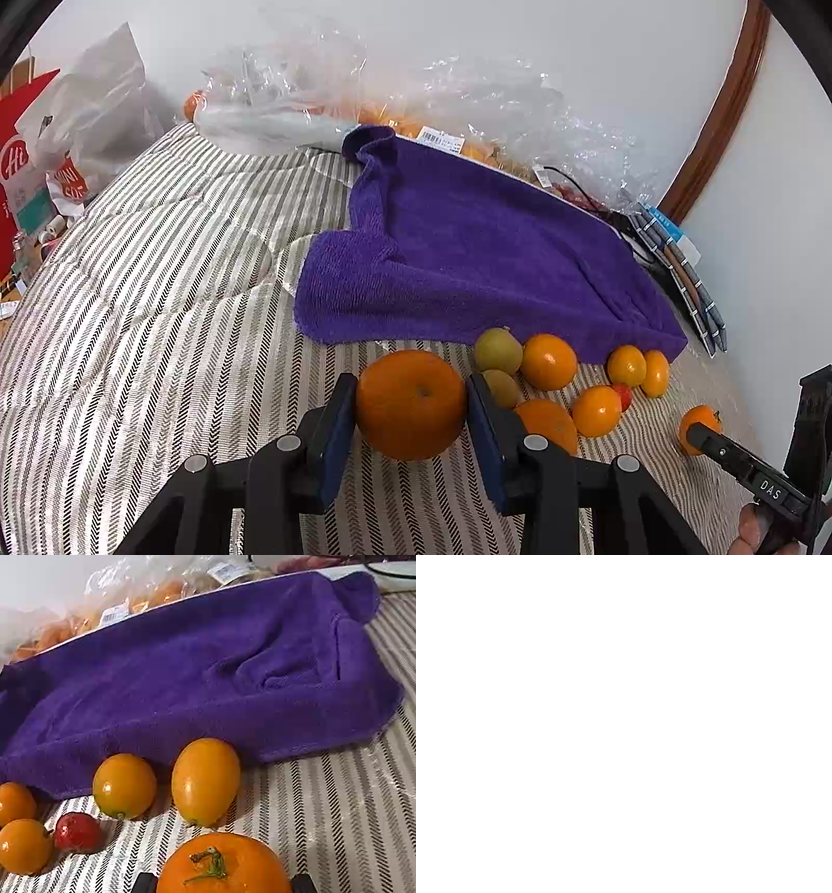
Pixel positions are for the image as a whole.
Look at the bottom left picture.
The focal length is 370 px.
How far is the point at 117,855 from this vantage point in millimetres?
169

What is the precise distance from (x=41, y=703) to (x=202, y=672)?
0.649ft

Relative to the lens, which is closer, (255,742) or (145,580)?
(255,742)

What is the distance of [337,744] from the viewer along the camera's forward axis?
168 mm

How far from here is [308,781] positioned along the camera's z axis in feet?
0.552

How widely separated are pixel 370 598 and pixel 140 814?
253 millimetres

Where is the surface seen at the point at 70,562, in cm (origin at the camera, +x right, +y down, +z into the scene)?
(-21.3, -26.0, 50.9)

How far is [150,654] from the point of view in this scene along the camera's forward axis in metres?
0.352

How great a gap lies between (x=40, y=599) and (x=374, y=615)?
0.507 m

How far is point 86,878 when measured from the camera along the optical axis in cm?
16.2

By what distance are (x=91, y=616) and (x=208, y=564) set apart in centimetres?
18.0

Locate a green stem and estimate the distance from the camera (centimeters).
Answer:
[218, 867], 9.6 centimeters

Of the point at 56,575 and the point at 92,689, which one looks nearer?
the point at 92,689

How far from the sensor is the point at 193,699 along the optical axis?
25.0cm

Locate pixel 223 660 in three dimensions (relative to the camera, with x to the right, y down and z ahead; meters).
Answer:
(0.011, -0.046, 0.266)

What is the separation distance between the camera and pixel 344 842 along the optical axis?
0.134 meters

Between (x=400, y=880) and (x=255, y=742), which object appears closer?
(x=400, y=880)

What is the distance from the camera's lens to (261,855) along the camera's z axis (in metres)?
0.101
